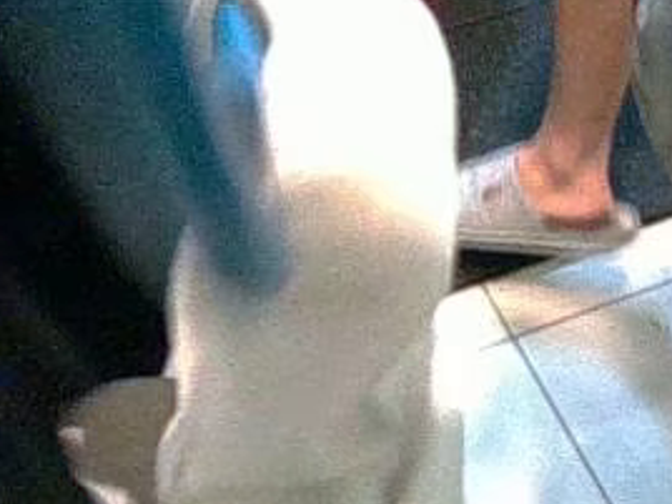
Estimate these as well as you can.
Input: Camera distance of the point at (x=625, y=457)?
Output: 93 centimetres
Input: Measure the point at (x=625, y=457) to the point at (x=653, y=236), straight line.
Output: 25 centimetres
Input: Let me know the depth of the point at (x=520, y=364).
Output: 100 centimetres
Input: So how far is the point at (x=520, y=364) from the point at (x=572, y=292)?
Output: 10 centimetres
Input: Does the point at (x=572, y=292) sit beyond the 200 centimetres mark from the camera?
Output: no
